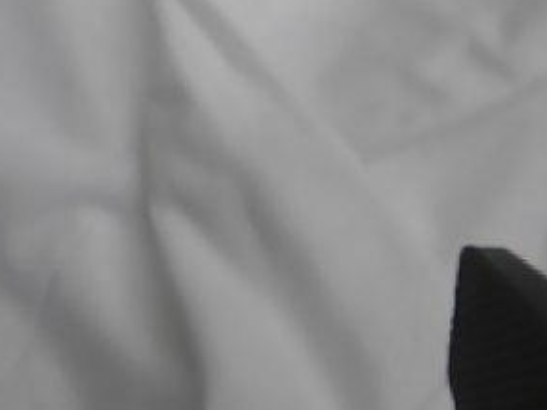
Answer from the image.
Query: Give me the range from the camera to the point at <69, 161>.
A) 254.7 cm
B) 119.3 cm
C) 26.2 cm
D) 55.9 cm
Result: C) 26.2 cm
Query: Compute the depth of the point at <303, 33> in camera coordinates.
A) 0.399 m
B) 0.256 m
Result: B) 0.256 m
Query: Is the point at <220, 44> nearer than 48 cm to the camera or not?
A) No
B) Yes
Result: B) Yes
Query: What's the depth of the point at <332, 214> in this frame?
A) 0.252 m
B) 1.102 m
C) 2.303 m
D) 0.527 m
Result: A) 0.252 m
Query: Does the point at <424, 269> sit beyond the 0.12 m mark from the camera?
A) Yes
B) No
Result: A) Yes
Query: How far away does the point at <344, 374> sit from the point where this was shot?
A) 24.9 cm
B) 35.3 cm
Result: A) 24.9 cm
